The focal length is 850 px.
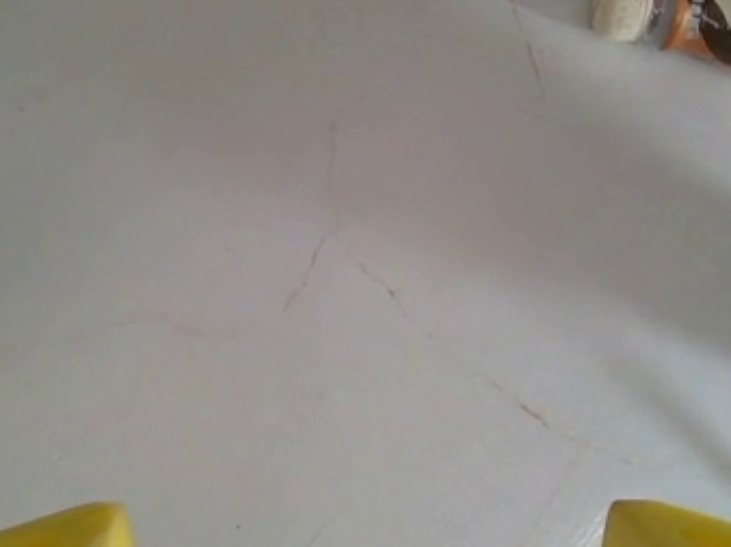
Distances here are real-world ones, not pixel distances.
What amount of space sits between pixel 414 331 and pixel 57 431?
14.0 centimetres

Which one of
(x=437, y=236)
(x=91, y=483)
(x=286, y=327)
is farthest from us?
(x=437, y=236)

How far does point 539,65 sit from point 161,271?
19.9 cm

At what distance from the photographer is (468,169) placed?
14.63 inches

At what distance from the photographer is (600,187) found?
38.5 cm

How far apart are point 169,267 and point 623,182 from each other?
20.7cm

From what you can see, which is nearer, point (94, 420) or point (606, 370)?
point (94, 420)

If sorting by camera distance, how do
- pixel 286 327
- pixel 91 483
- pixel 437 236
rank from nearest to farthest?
pixel 91 483 → pixel 286 327 → pixel 437 236

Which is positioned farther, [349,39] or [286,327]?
[349,39]

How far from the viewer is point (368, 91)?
0.370 m

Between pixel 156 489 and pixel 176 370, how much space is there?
4.3 cm

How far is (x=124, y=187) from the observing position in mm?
333

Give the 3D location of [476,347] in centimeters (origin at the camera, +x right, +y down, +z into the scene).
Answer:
(4.5, 3.0, 35.1)

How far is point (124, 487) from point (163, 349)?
5.1cm

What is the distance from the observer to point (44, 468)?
11.83 inches

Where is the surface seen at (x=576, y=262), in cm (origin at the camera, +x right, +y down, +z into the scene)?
(9.2, -0.5, 37.2)

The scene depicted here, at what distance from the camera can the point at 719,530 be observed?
0.274 feet

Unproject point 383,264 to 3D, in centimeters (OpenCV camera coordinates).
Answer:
(0.7, -0.4, 35.1)

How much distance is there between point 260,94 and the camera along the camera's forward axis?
357mm

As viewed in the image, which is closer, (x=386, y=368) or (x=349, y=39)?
(x=386, y=368)

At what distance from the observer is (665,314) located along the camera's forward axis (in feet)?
1.234

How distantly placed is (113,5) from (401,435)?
0.214 metres

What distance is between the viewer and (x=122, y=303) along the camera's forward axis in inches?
12.66
